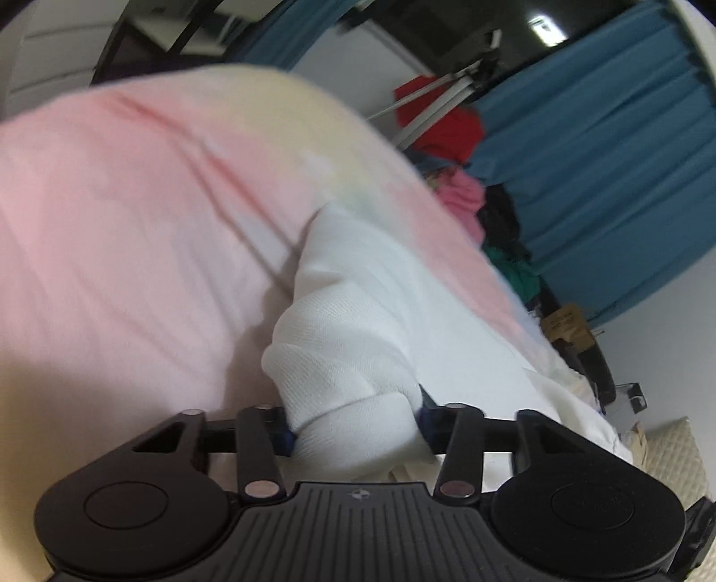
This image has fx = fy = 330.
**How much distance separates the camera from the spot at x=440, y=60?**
Approx. 134 cm

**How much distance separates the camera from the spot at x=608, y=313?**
Approx. 183 cm

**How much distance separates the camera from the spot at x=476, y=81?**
Approx. 99 cm

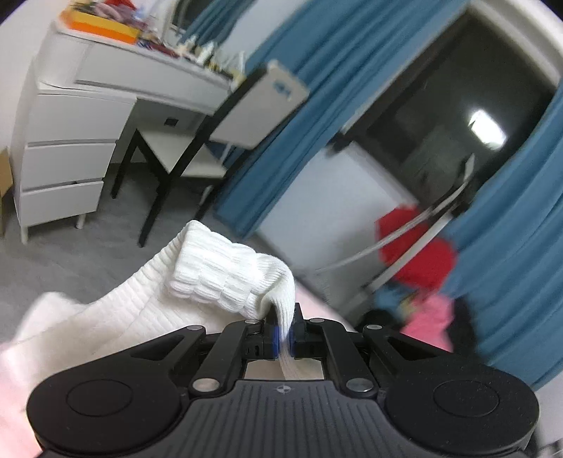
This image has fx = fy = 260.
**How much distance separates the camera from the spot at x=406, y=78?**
Approx. 124 cm

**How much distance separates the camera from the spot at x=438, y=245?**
Approx. 100 cm

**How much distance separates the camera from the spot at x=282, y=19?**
Approx. 122 cm

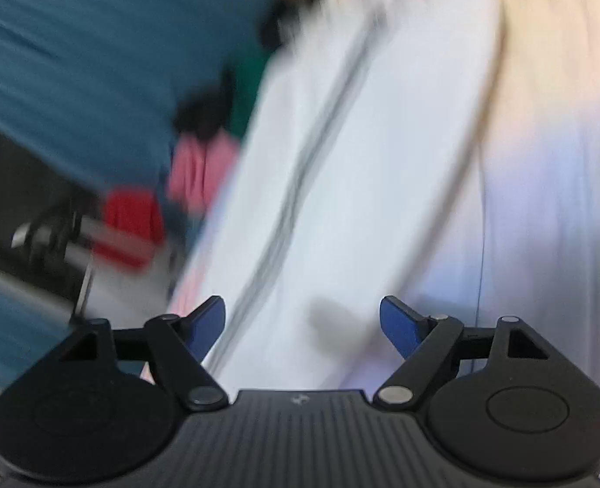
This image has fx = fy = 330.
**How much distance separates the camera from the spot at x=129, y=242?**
Approx. 114 cm

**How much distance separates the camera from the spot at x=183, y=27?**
Approx. 123 cm

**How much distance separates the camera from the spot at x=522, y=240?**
Approx. 13 cm

